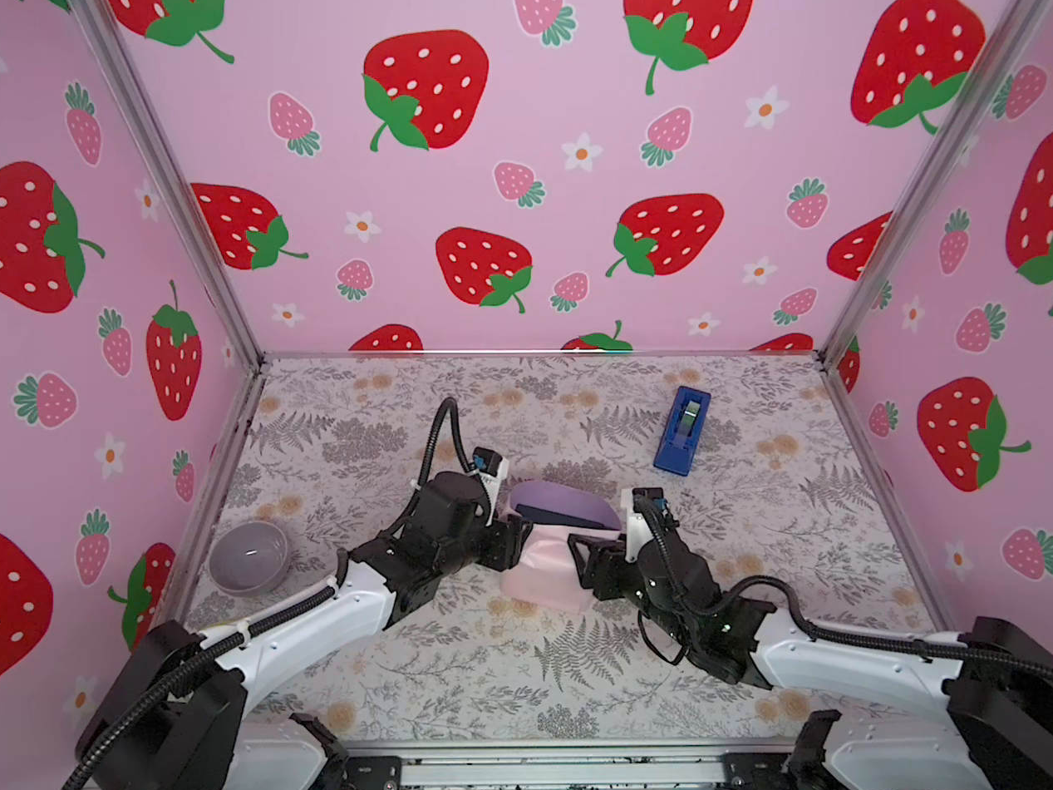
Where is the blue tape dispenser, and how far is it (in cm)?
(681, 432), 104.5 cm
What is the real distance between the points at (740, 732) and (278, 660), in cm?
62.4
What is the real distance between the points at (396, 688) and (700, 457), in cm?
63.2
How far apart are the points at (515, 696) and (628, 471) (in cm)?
42.2
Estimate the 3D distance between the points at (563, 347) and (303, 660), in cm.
88.6
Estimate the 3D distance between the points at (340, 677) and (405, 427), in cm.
44.4
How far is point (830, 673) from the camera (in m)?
0.54
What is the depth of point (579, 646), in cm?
87.0
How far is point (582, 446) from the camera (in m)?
1.10
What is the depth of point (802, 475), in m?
1.06
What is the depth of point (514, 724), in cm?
80.8
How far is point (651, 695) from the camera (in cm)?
82.9
